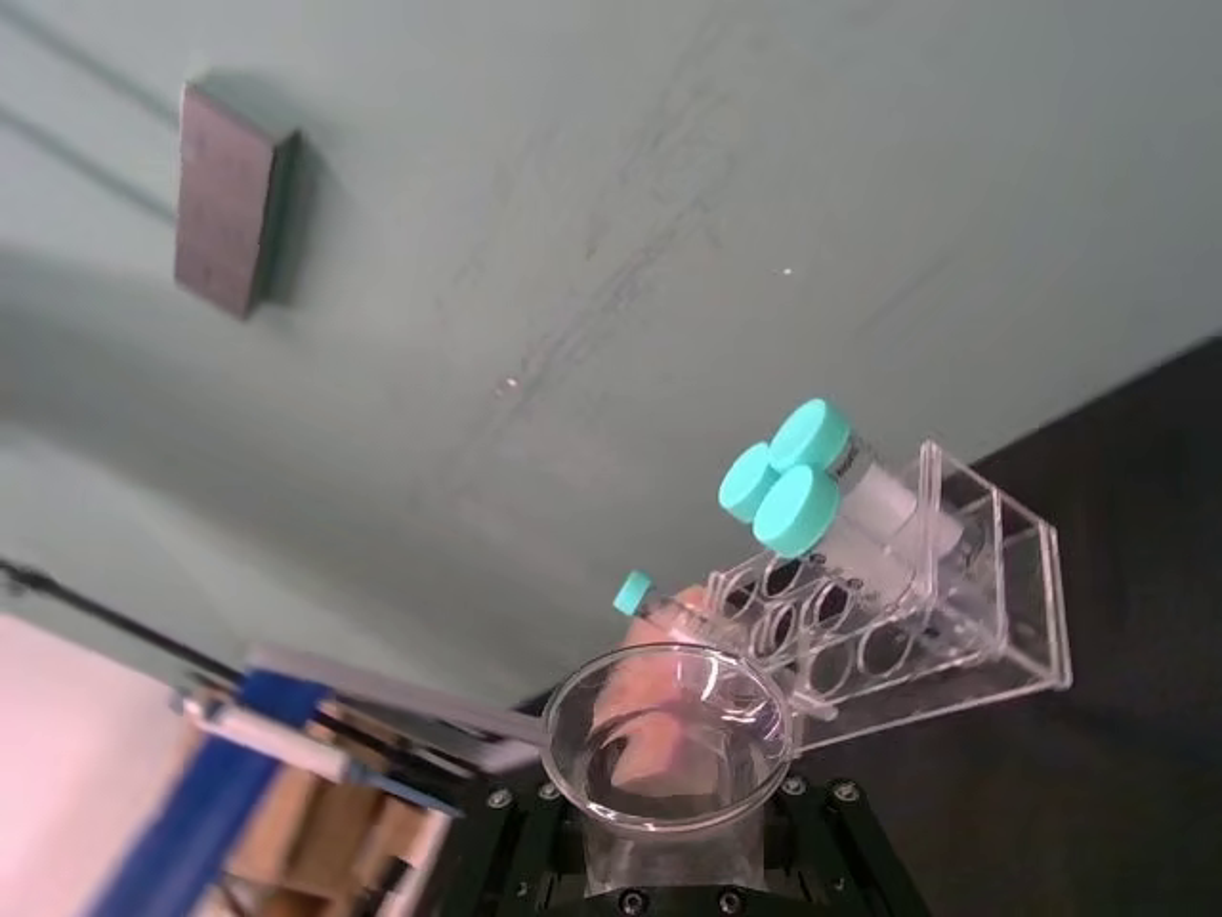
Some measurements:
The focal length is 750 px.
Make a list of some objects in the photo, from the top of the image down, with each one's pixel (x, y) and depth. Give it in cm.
- brown rectangular block: [235, 172], 69.8 cm
- teal-capped tube: [816, 434], 28.5 cm
- teal-capped tube: [751, 476], 31.7 cm
- teal-capped tube: [800, 516], 26.5 cm
- teal-capped tube: [638, 597], 36.8 cm
- clear tube rack: [982, 625], 27.2 cm

